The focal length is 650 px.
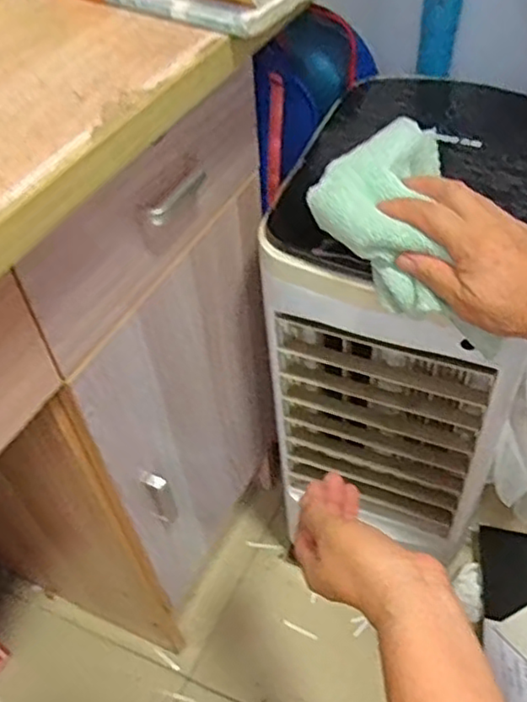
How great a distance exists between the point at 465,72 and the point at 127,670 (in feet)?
2.68

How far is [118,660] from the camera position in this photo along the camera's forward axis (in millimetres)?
842

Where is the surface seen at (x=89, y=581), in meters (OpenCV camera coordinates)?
(-0.207, 0.280, 0.777)

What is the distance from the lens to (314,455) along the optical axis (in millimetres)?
725

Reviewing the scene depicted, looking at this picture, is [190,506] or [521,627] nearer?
[190,506]

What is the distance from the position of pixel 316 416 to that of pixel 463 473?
0.527 feet

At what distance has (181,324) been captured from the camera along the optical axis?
21.48 inches

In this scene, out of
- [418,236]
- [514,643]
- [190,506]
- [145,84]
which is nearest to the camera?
[145,84]

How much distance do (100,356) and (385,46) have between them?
1.682 feet

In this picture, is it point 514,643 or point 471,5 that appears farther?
point 514,643

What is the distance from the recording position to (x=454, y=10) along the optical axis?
25.37 inches

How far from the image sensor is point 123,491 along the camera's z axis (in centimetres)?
54.3

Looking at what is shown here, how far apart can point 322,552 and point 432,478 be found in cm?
29.1

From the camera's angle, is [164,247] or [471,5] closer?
[164,247]

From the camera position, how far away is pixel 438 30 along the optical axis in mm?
664

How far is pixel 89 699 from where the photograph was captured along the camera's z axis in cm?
81.8

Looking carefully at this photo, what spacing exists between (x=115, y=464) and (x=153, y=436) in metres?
0.05

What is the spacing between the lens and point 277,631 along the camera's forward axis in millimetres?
850

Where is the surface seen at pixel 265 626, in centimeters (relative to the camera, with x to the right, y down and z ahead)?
(0.3, 37.7, 85.5)

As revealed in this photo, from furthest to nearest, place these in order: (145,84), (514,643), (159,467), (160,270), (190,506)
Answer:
(514,643) > (190,506) > (159,467) > (160,270) > (145,84)

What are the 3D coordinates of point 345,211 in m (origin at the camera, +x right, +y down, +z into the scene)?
(0.059, -0.097, 0.459)

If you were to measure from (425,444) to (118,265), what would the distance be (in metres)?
0.35

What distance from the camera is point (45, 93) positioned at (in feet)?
1.21
